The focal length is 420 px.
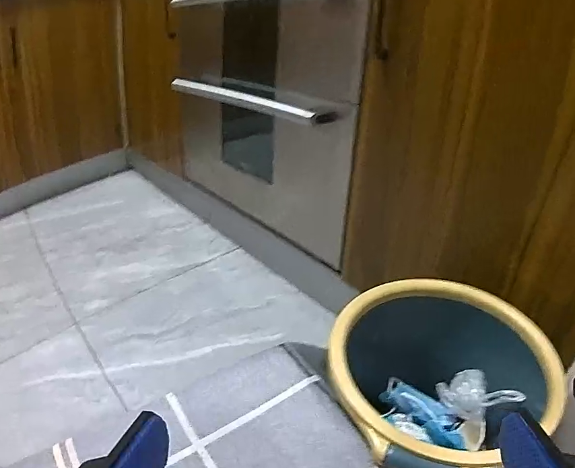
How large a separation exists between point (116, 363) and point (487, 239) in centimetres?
66.7

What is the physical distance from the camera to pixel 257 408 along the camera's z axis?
14.52 inches

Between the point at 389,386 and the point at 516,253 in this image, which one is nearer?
the point at 516,253

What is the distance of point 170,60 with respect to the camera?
3.369ft

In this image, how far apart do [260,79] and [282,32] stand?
11.1 centimetres

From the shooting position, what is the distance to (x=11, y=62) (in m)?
1.044

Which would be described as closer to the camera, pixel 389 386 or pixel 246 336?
pixel 389 386

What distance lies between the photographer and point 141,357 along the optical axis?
2.379 ft

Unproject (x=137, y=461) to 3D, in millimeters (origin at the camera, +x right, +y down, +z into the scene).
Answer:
(-38, 54, 86)

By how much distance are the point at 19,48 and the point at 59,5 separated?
0.613 ft

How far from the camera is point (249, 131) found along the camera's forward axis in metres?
0.853

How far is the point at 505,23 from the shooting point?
0.397 metres

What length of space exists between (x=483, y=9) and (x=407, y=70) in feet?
0.472

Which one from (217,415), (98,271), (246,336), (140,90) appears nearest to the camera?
(217,415)

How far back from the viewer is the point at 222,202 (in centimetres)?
104.3

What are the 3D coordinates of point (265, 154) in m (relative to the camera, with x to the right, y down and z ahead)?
(-0.046, -0.163, 0.833)

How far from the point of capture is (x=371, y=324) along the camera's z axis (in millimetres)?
474

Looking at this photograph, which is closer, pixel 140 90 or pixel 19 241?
pixel 19 241

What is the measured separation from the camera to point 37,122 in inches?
47.28

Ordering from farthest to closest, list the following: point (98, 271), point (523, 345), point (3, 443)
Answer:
point (98, 271) → point (3, 443) → point (523, 345)

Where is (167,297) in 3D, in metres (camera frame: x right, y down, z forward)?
(-0.265, 0.132, 0.878)

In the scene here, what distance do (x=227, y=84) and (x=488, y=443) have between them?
83.2 cm

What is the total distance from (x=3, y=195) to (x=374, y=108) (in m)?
1.276
